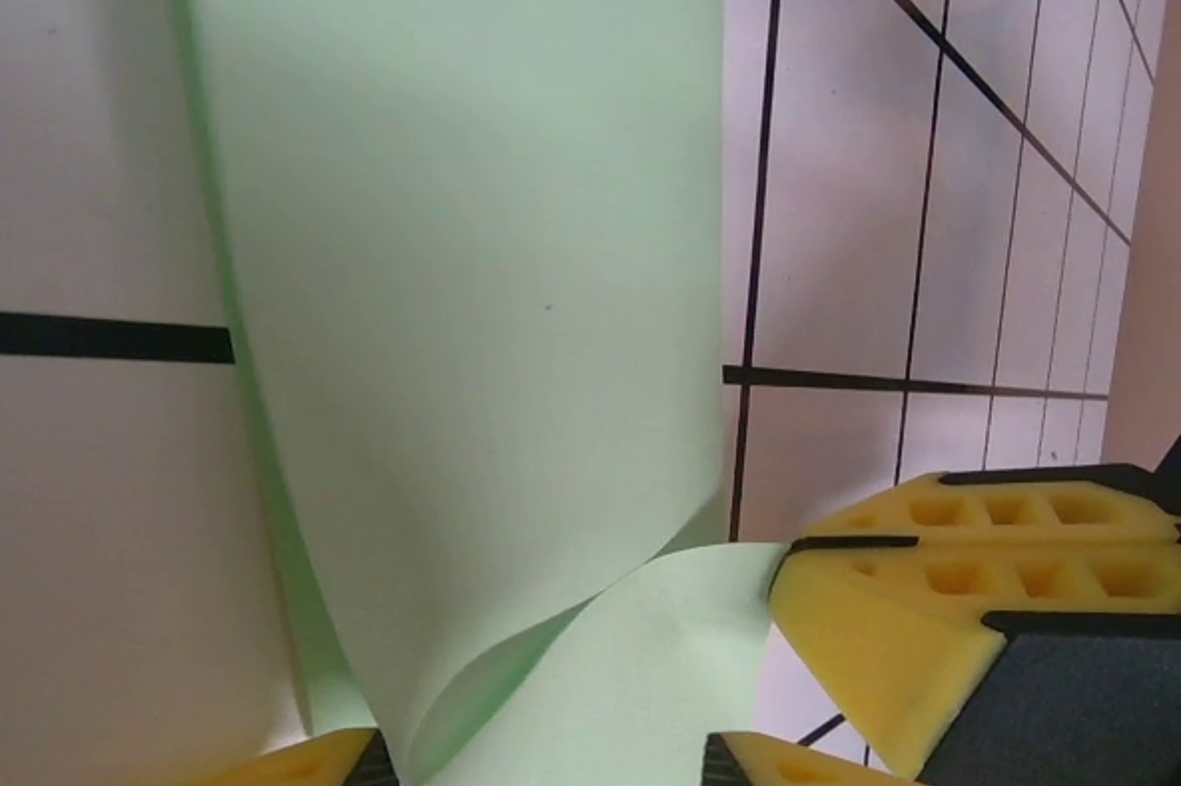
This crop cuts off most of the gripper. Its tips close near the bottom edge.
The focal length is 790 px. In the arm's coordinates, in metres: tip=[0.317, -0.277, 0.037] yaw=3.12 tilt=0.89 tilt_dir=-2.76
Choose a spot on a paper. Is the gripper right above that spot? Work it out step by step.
Paper: at (483, 296)
Where the gripper would land: (405, 700)
Gap right in the image ≈ 0.015 m
Gap up in the image ≈ 0.057 m
Image right, in the arm's axes = (cos(yaw), sin(yaw)) = (cos(3.12), sin(3.12)) = (-1.000, 0.022)
Image up, in the arm's axes = (-sin(yaw), cos(yaw)) = (-0.022, -1.000)
Move = gap right × image right + gap up × image up = 0.015 × (-1.000, 0.022) + 0.057 × (-0.022, -1.000) = (-0.016, -0.057) m
Target = tip + move = (0.317, -0.277) + (-0.016, -0.057) = (0.301, -0.334) m
Length of the move = √((-0.016)² + (-0.057)²) = 0.059 m
Lined up (within 0.02 m)? 0.059 ≥ 0.02, so no
